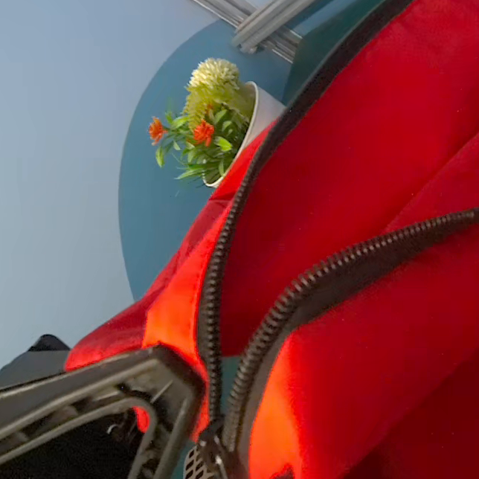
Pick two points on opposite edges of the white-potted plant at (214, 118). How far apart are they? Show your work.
Actual size ≈ 11.7 cm
Opposite edges: (178, 161), (245, 83)
Size in pixels = √((245 − 178)² + (161 − 83)²) = 103 px
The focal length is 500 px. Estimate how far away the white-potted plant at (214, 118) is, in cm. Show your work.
Distance from the camera = focal length × actual size / size in pixels = 500 × 11.7 / 103 = 56.8 cm
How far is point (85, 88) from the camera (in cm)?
71.8
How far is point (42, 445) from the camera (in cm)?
13.4
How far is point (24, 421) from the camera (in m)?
0.128
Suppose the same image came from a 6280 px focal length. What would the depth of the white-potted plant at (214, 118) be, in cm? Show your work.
Distance from the camera = focal length × actual size / size in pixels = 6280 × 11.7 / 103 = 713.4 cm
